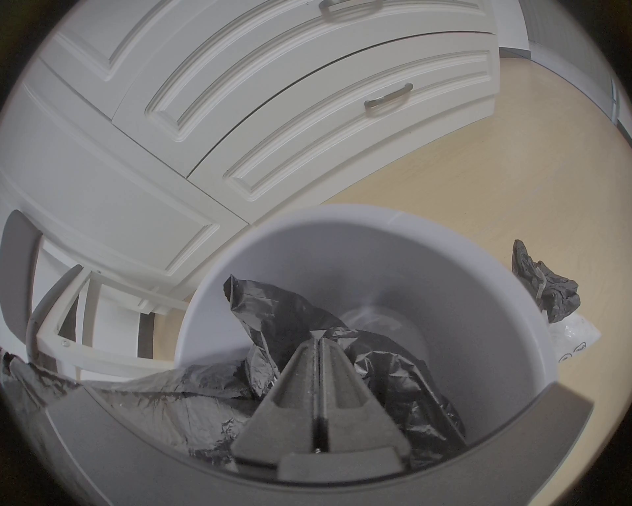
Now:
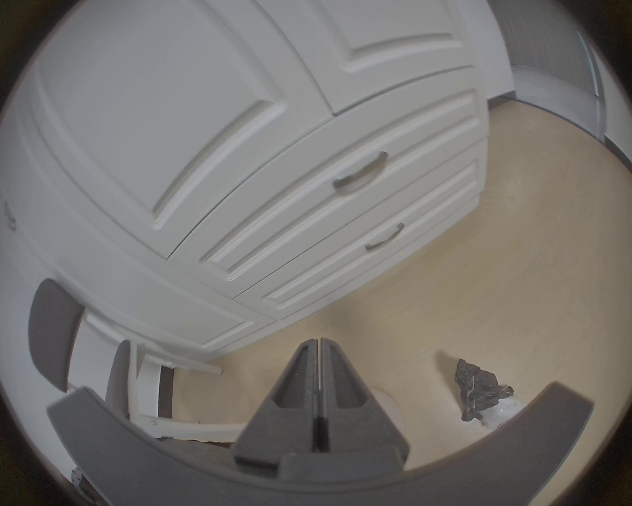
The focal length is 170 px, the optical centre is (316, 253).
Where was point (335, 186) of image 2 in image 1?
[323, 9]
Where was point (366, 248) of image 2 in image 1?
[366, 107]
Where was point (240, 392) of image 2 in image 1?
hidden
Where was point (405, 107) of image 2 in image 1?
out of view
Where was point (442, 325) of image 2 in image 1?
[470, 218]
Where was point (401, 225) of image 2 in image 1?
[409, 87]
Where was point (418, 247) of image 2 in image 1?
[430, 137]
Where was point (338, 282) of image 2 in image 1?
[329, 160]
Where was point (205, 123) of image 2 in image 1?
out of view
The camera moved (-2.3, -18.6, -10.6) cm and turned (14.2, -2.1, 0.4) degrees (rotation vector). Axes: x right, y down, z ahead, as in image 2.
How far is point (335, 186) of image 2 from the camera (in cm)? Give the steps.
In image 1: (323, 9)
Lens distortion: too large to triangulate
Depth ≈ 28.0 cm
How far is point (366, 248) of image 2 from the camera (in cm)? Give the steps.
In image 1: (366, 107)
Lens distortion: too large to triangulate
Depth ≈ 40.3 cm
